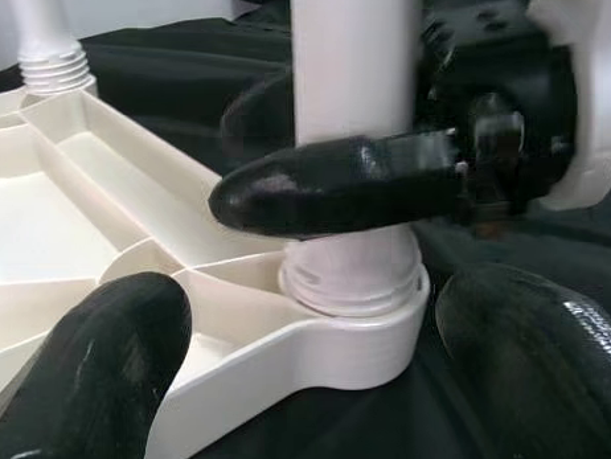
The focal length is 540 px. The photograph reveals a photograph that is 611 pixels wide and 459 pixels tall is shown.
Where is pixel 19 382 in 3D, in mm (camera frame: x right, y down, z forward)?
(-34, 18, 60)

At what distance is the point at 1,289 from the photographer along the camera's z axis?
0.467 ft

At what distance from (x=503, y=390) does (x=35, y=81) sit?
0.301 m

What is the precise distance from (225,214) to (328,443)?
0.216 ft

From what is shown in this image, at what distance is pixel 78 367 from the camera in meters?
0.062

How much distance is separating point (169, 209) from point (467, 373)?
16.9 centimetres

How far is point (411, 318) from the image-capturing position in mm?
146

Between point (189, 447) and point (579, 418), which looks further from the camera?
point (189, 447)

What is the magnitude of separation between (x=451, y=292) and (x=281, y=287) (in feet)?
0.204

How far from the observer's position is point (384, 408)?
14.7cm

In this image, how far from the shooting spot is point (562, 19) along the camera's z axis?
12.2 cm

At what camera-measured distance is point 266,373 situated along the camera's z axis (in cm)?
13.7

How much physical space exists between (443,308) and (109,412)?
2.45 inches

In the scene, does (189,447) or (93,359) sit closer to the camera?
(93,359)

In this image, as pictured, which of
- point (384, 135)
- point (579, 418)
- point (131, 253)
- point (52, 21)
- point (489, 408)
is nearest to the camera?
point (579, 418)

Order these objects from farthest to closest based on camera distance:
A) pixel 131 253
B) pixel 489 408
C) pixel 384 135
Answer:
1. pixel 131 253
2. pixel 384 135
3. pixel 489 408

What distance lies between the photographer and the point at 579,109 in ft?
0.398

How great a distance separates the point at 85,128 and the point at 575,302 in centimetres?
29.3

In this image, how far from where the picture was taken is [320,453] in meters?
0.135

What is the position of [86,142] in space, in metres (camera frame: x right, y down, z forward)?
(-0.123, -0.049, 0.299)

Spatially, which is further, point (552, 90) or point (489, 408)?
point (552, 90)

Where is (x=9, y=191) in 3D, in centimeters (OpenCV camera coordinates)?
(-14.2, -1.9, 25.2)

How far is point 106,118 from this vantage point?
28.7 centimetres
